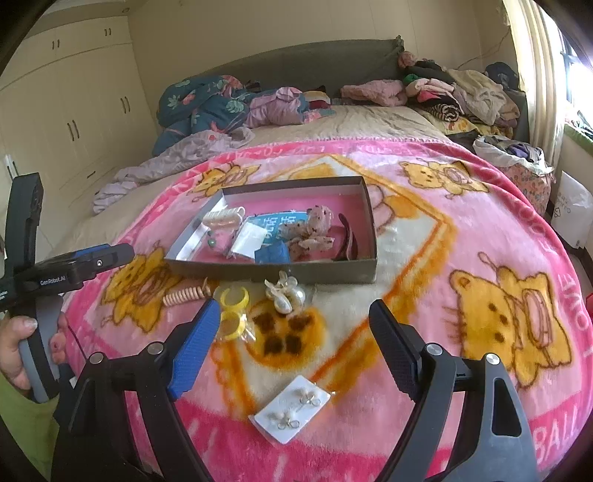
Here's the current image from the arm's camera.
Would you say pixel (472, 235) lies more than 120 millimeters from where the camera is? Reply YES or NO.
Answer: YES.
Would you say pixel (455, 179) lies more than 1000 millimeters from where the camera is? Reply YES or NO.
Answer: NO.
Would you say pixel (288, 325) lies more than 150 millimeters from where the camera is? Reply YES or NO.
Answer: YES.
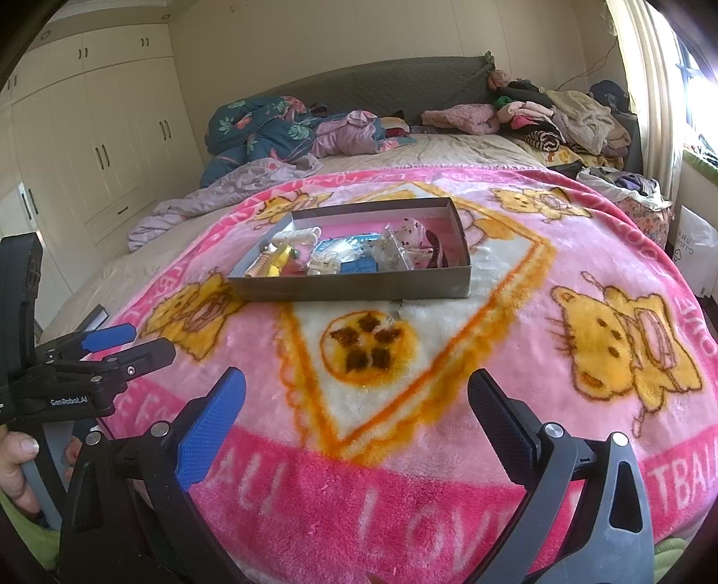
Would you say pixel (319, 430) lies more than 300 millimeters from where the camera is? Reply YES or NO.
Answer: NO.
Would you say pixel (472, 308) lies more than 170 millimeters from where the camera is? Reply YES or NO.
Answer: YES.
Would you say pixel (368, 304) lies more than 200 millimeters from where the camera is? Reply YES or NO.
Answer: YES.
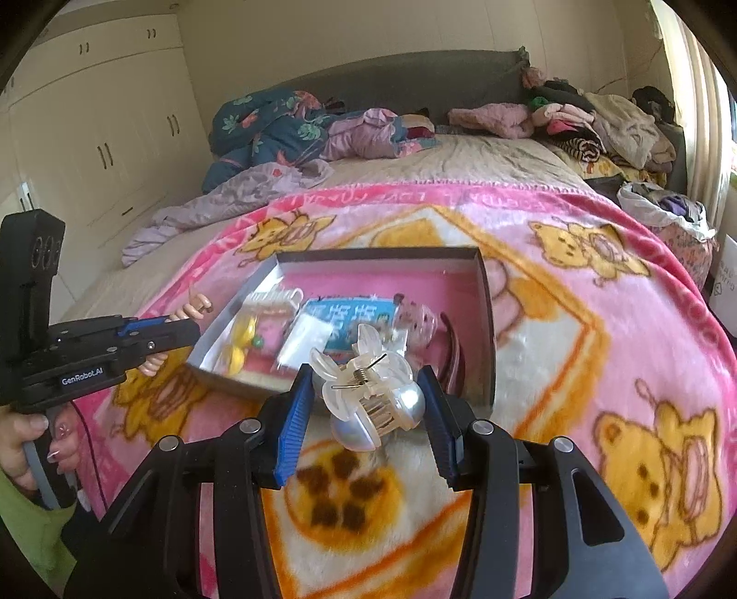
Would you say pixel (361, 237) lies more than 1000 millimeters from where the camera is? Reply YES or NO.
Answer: NO.
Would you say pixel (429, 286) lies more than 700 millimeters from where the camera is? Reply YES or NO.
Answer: NO.
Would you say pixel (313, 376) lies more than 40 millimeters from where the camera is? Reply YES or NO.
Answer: YES.
